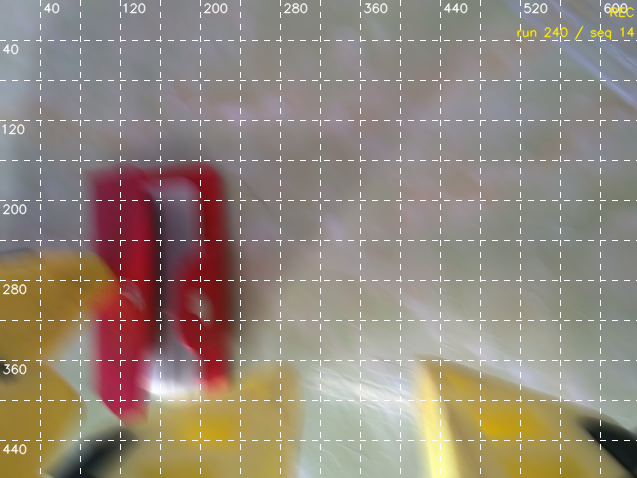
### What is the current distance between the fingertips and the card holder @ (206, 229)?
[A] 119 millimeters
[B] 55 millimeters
[A]

